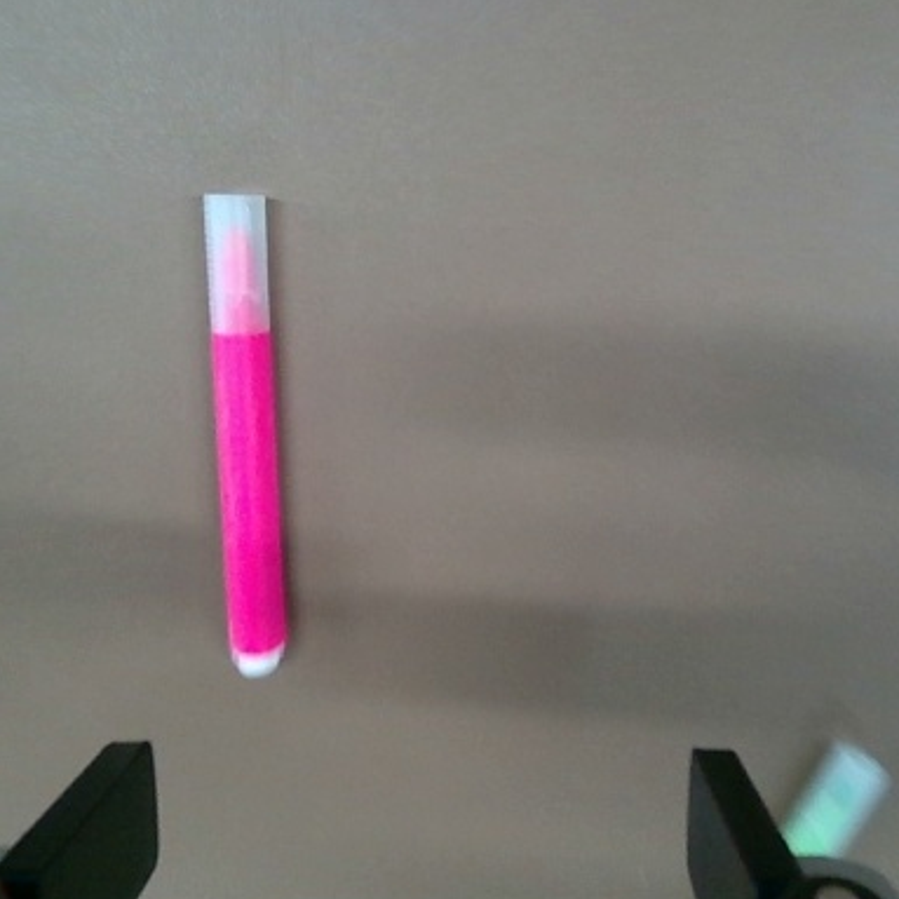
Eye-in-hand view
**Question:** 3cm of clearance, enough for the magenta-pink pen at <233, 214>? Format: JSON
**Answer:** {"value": true}

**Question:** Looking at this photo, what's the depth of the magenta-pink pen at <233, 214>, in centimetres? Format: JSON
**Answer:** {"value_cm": 23.2}

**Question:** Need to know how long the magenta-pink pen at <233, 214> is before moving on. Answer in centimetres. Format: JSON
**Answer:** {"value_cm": 13.3}

